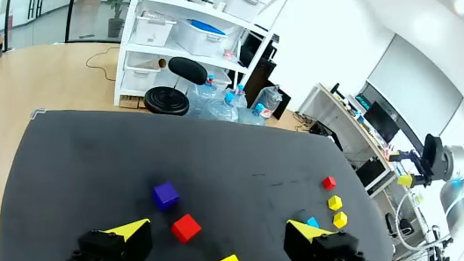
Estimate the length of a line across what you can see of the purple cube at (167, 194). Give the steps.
True size ~ 3.8 cm
Opposite edges: (154, 201), (176, 190)
Apparent size = sqrt((176 - 154)**2 + (201 - 190)**2) = 25 px
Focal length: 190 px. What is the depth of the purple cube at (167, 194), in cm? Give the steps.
Depth = focal length * true size / apparent size = 190 * 3.8 / 25 = 28.9 cm
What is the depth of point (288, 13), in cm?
156.0
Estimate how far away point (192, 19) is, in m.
1.288
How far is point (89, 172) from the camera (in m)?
0.259
